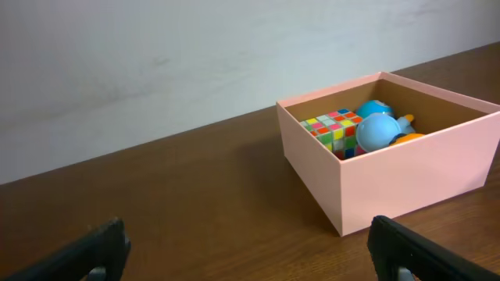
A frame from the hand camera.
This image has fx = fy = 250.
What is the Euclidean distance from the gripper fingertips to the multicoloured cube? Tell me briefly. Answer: Looks like 12.2 inches.
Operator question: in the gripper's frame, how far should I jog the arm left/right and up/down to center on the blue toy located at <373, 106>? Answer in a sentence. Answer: Move 7.5 inches right and 2.0 inches down.
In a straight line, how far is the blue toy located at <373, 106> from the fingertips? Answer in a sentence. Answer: I estimate 14.2 inches.
